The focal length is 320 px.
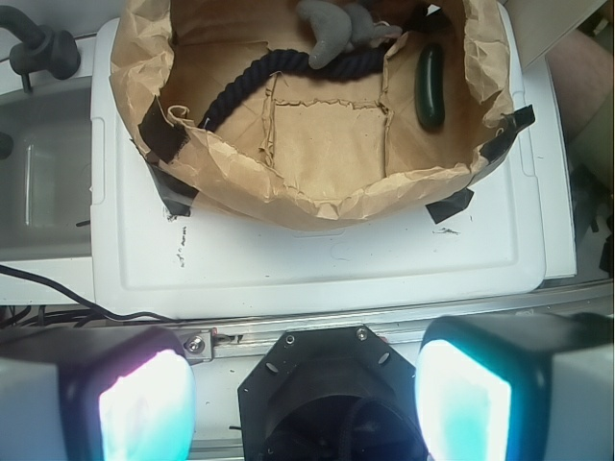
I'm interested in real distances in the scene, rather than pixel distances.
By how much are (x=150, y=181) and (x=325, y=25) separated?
0.662 feet

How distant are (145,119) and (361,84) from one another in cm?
20.2

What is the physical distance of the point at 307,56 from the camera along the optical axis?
27.8 cm

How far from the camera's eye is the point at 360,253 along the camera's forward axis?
279mm

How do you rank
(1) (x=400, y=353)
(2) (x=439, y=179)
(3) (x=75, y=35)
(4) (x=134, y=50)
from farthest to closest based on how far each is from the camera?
(3) (x=75, y=35), (1) (x=400, y=353), (4) (x=134, y=50), (2) (x=439, y=179)

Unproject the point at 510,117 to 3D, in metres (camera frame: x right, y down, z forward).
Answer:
(0.117, -0.063, 0.161)

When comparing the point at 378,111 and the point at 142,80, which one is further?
the point at 378,111

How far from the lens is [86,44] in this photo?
314 mm

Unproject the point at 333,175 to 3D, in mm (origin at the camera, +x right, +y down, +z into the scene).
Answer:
(38, -54, 285)

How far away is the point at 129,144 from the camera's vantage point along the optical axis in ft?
0.945

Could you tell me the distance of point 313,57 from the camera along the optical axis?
26.1 cm

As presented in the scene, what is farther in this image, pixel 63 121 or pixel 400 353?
pixel 63 121

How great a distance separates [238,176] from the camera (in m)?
0.161

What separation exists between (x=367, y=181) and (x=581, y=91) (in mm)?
243

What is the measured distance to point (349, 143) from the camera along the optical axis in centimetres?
28.7

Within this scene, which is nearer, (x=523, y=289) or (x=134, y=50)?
(x=134, y=50)

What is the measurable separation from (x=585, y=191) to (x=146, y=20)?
15.68 inches

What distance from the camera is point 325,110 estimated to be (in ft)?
0.947

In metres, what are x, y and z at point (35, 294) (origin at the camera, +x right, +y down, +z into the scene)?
(-0.245, 0.057, 0.284)

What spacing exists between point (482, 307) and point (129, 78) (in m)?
0.321

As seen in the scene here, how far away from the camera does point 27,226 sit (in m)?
0.306

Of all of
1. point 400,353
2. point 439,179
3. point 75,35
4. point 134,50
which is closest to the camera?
point 439,179

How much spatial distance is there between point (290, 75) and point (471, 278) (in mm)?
246
